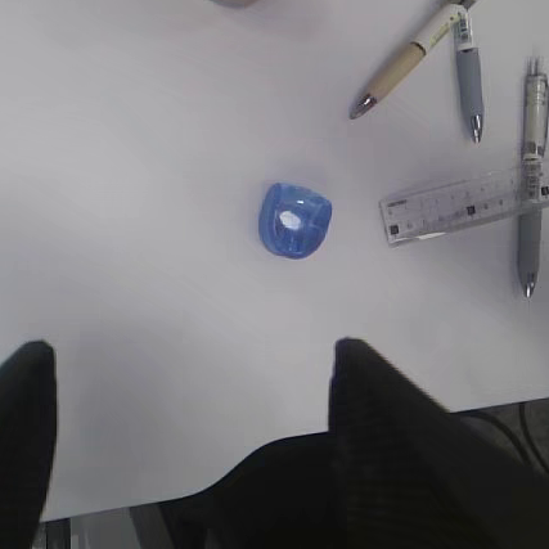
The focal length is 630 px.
The remaining forward travel before the fingers are even with the ruler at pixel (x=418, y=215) is 0.263 m.
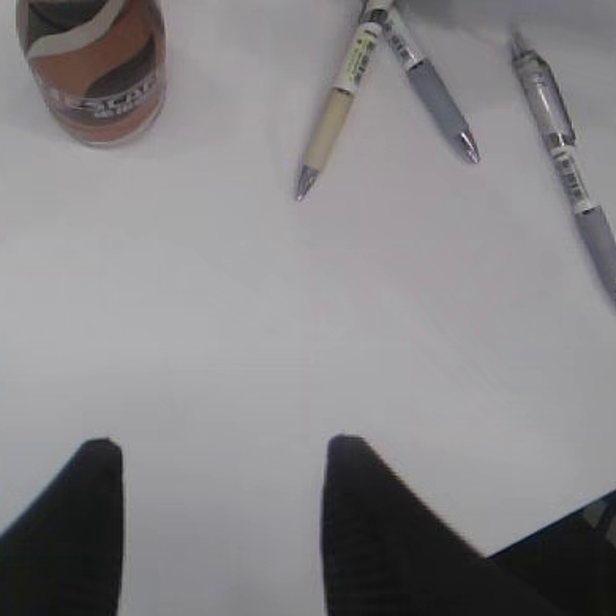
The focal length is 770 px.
The remaining forward travel before the fingers are even with the bottle is 0.180 m.
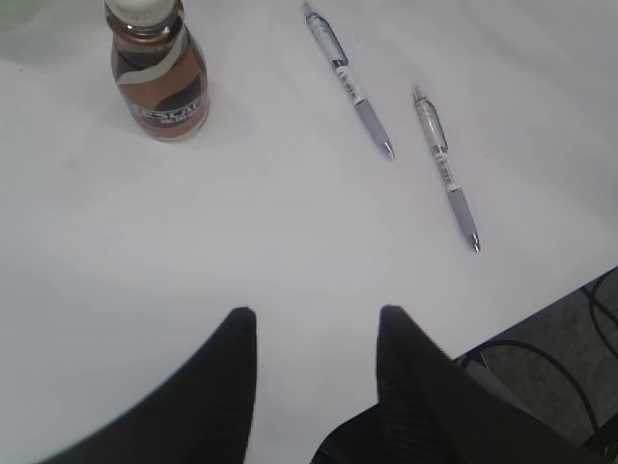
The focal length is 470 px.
The remaining forward travel before the fingers are even with the bottle is 0.171 m.
